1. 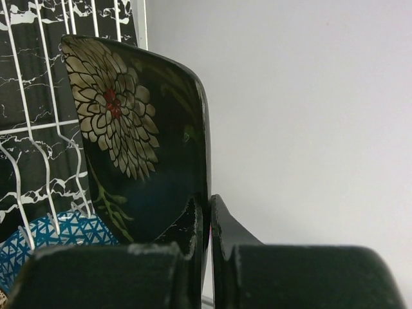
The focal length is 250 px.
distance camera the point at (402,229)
Approx. 37.1 cm

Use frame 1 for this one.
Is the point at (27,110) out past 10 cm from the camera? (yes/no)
Yes

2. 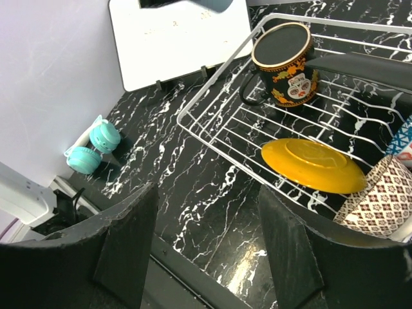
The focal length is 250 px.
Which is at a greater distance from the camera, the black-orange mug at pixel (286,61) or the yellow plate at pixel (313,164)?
The black-orange mug

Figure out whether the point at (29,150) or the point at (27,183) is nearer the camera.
The point at (27,183)

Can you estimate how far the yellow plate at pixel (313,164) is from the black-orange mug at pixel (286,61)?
Approx. 18.2 cm

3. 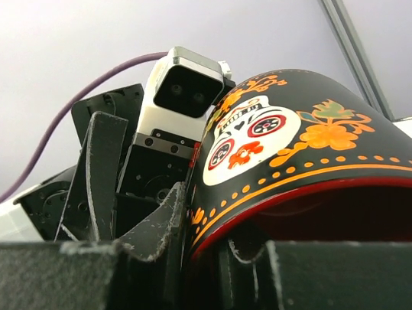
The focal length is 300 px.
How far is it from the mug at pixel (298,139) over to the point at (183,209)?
Approx. 4.8 cm

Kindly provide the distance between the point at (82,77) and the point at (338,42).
Approx. 56.4 cm

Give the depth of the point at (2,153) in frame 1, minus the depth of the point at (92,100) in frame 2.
-55.6 cm

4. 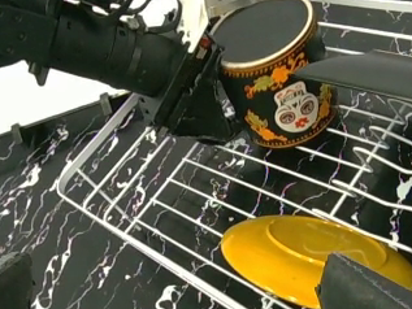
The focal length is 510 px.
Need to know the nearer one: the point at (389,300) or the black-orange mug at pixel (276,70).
The point at (389,300)

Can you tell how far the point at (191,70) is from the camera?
Approx. 44.7 cm

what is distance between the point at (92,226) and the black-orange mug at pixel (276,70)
Approx. 29.0 cm

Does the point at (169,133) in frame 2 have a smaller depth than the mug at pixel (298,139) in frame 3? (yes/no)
No

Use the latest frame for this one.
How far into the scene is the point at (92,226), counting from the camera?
Approx. 59.6 cm

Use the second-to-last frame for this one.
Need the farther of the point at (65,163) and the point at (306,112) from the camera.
The point at (65,163)

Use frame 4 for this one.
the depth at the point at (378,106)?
Approx. 54.7 cm

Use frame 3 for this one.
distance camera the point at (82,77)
Approx. 61.8 cm

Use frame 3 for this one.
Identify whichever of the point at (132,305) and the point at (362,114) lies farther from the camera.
The point at (362,114)

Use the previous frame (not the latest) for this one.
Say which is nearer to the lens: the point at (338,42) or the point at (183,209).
The point at (183,209)

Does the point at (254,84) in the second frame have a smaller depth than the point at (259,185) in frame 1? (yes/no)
No

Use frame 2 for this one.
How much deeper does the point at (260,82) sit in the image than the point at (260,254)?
Approx. 16.6 cm

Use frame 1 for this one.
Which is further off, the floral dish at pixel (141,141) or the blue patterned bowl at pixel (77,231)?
The blue patterned bowl

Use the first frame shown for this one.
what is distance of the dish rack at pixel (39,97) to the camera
Approx. 28.6 cm

